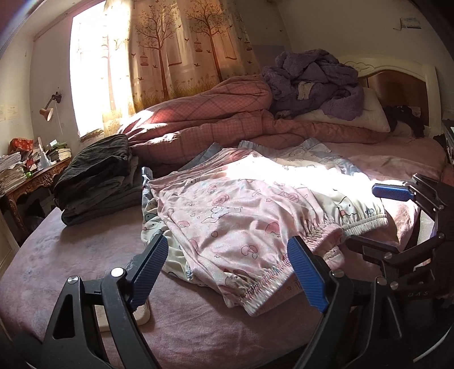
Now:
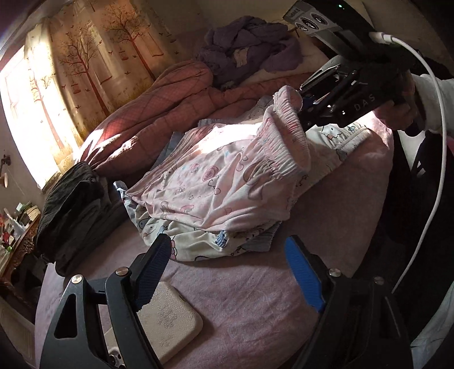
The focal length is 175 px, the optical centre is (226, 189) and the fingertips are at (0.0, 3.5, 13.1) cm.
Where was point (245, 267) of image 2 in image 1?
[200, 297]
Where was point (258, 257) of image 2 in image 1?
[214, 296]
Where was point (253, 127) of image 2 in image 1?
[282, 170]
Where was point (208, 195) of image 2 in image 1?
[205, 221]
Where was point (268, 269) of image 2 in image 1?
[214, 308]
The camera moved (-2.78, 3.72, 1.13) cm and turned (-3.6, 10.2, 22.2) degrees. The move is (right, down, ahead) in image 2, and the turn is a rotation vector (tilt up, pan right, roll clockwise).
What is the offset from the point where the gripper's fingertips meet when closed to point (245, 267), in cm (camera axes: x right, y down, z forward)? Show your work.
Match in image 1: (200, 297)
Lens distortion: noticeable, but triangulation still works here
Without the rotation = (200, 297) rotated by (3.6, -10.2, -22.2) degrees = (210, 292)
Parallax in x = 210 - 245 = -35 px
Pixels from centre = 210 - 226 = -16 px
Depth = (focal length * move right - pixels from centre * move ahead) / parallax = (175 * (-2.78) - (-16) * 1.13) / (-35) = (-486.5 - (-18.08)) / (-35) = -468.42 / (-35) = 13.4 cm
Right of the camera: about 1.6 cm
Down from the camera: about 6.4 cm
From the fingertips = (right, down, depth) - fingertips = (1.6, 6.4, 13.4) - (0.0, 3.5, 13.1) = (1.6, 2.9, 0.3) cm
Between the fingers? no
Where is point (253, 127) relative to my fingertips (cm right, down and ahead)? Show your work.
Match in image 1: (282, 170)
Lens distortion: too large to triangulate
Depth: about 32.3 cm
Right of the camera: about 5.3 cm
Down from the camera: about -12.2 cm
From the fingertips = (right, down, depth) - fingertips = (5.3, -12.2, 32.3) - (0.0, 3.5, 13.1) = (5.3, -15.7, 19.2) cm
Between the fingers? no
